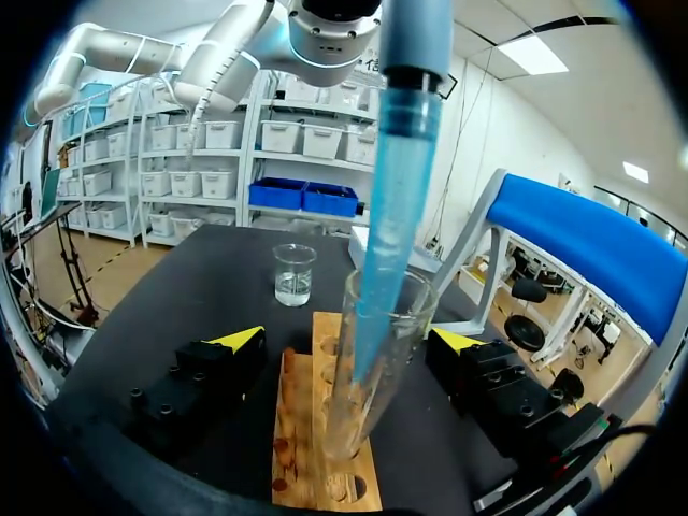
Determine whether the spot at pixel (205, 248) is positioned farther from the camera than the spot at pixel (249, 240).
Answer:
no
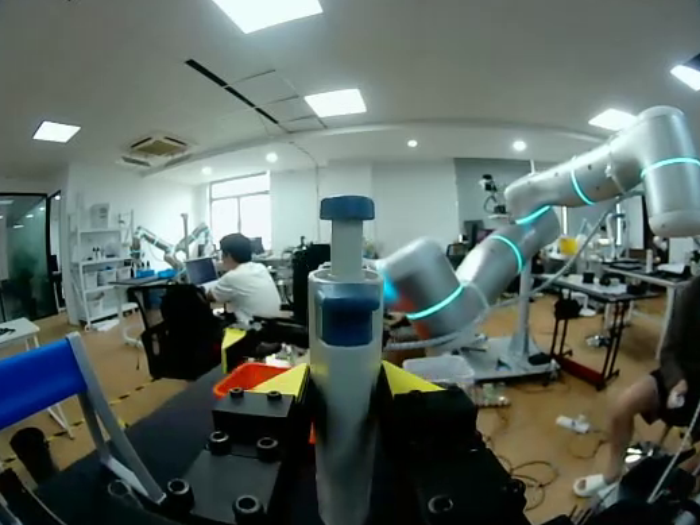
Determine whether the spot at pixel (182, 204) is positioned farther from the camera than the spot at pixel (422, 66).
Answer:
yes
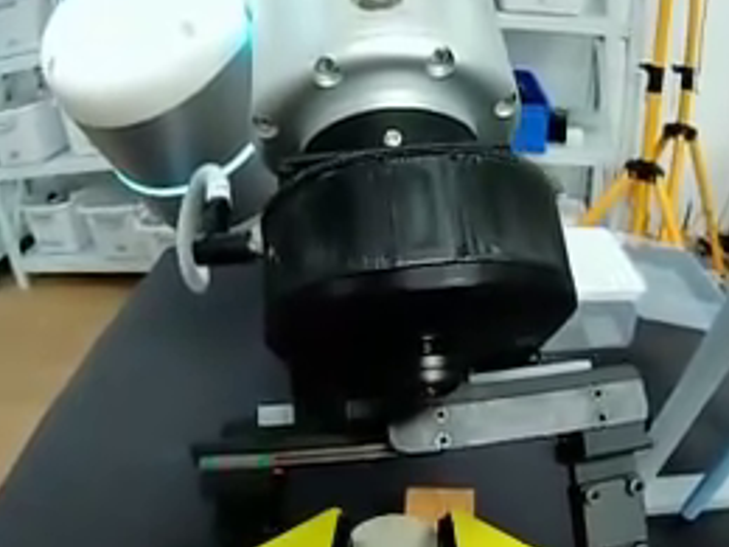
Determine whether the spot at pixel (102, 102) is positioned farther from the camera than the spot at pixel (121, 239).
Answer:
no
